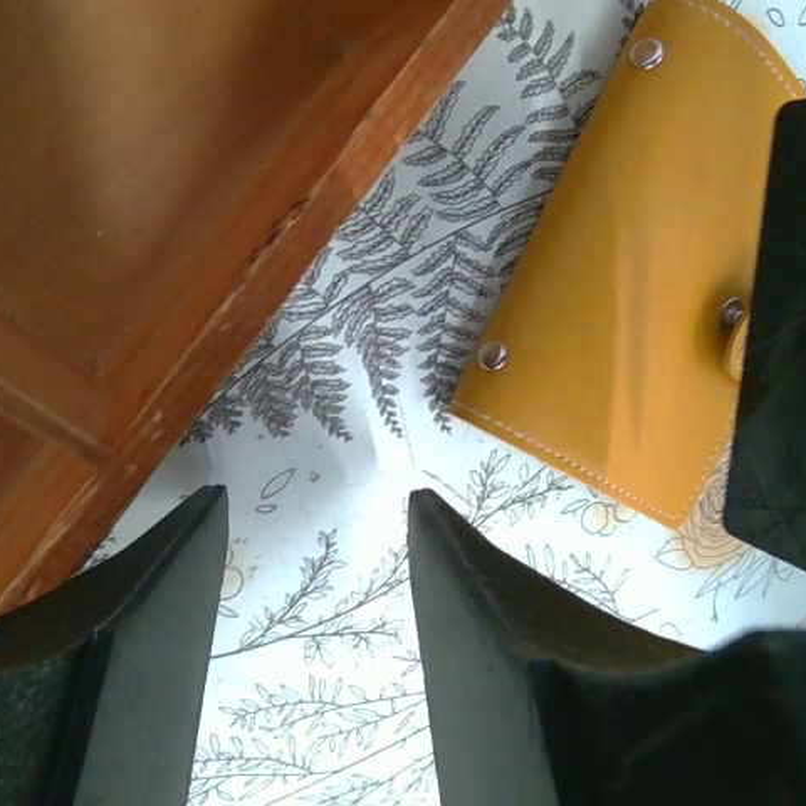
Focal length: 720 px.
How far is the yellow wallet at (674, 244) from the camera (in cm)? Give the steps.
Physical size ≈ 10.3 cm
Edge pixels: (564, 471), (771, 49)
Size in the image = √((771 − 564)² + (471 − 49)²) = 470 px
Depth = focal length × physical size ÷ size in the image = 720 × 10.3 ÷ 470 = 15.8 cm
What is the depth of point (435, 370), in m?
0.166
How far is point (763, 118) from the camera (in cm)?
16.3
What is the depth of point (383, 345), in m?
0.160
